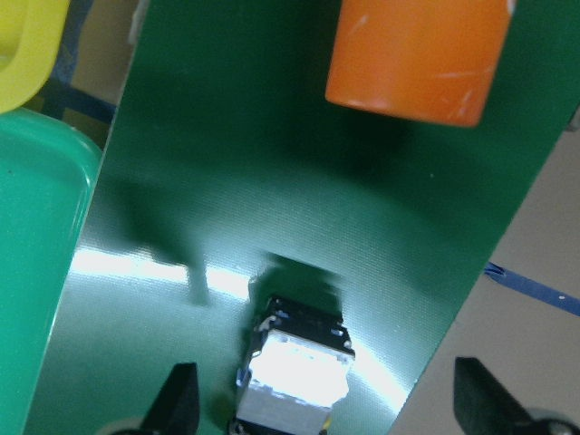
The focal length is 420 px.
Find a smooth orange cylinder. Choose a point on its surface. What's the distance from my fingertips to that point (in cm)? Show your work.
Where the fingertips would meet: pixel (322, 369), depth ≈ 16.0 cm
Smooth orange cylinder: pixel (413, 59), depth ≈ 9.7 cm
Ahead = object depth - fingertip depth = 9.7 - 16.0 = -6.3 cm
Right of the fingertips ≈ 1.6 cm
Down from the fingertips ≈ -9.4 cm
Straight-line distance = √(ahead² + right² + down²) = √((-6.3)² + 1.6² + (-9.4)²) = 11.4 cm
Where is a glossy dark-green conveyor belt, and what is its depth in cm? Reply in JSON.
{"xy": [245, 188], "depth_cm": 15.2}
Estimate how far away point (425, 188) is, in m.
0.157
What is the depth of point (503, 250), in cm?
24.8
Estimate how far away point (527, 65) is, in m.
0.146
